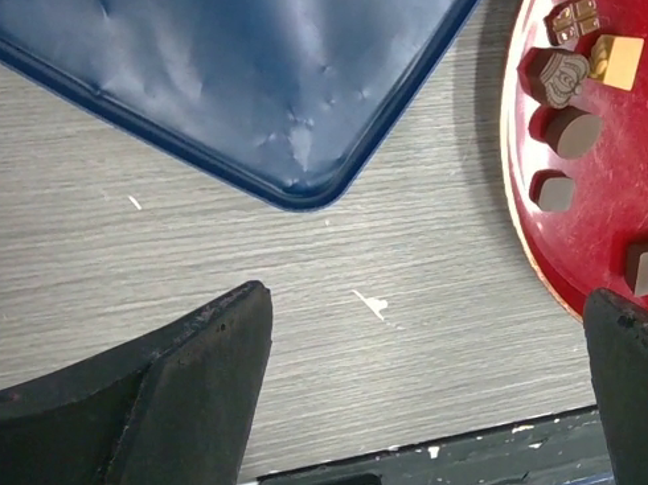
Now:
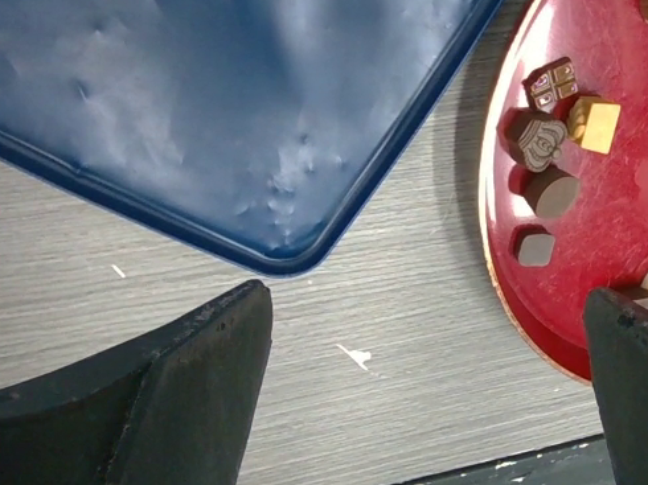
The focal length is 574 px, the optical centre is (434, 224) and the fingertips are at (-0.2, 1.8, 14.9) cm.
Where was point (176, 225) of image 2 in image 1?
[195, 154]
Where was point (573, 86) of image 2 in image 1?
[595, 21]
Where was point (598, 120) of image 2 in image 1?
[621, 55]
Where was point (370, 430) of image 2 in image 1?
[386, 385]
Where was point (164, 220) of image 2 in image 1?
[183, 148]
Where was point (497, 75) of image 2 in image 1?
[519, 10]
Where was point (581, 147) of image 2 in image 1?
[603, 84]
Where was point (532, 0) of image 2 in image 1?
out of view
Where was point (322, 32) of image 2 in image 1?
out of view
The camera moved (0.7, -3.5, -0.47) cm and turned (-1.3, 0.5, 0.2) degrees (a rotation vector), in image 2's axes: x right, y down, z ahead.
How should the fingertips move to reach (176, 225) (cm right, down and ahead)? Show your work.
In image 1: (195, 154)
Lens distortion: small
Corrected for the turn = (195, 154) rotated by (1.3, -0.5, -0.2) degrees = (188, 141)
Disparity in y = 141 - 225 = -84 px
Pixels from centre = 141 - 224 = -83 px
Depth = (focal length × move down - pixels from centre × move ahead) / disparity = (574 × (-3.5) - (-83) × (-0.47)) / (-84) = (-2009 - 39.01) / (-84) = -2048.01 / (-84) = 24.4 cm
Right of the camera = (x - centre x) × depth / focal length = (176 - 434) × 24.4 / 574 = -11.0 cm
Down from the camera = (y - centre y) × depth / focal length = (225 - 224) × 24.4 / 574 = 0.0 cm
Offset = (right, down, depth) - fingertips = (-11.0, 0.0, 24.4) - (-0.2, 1.8, 14.9) = (-10.8, -1.8, 9.5) cm
Between the fingers? no
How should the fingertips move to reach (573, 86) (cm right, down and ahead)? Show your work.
In image 1: (595, 21)
Lens distortion: small
Corrected for the turn = (595, 21) rotated by (1.3, -0.5, -0.2) degrees = (590, 6)
Disparity in y = 6 - 86 = -80 px
Pixels from centre = 6 - 224 = -218 px
Depth = (focal length × move down - pixels from centre × move ahead) / disparity = (574 × (-3.5) - (-218) × (-0.47)) / (-80) = (-2009 - 102.46) / (-80) = -2111.46 / (-80) = 26.4 cm
Right of the camera = (x - centre x) × depth / focal length = (573 - 434) × 26.4 / 574 = 6.4 cm
Down from the camera = (y - centre y) × depth / focal length = (86 - 224) × 26.4 / 574 = -6.3 cm
Offset = (right, down, depth) - fingertips = (6.4, -6.3, 26.4) - (-0.2, 1.8, 14.9) = (6.6, -8.1, 11.5) cm
Between the fingers? no
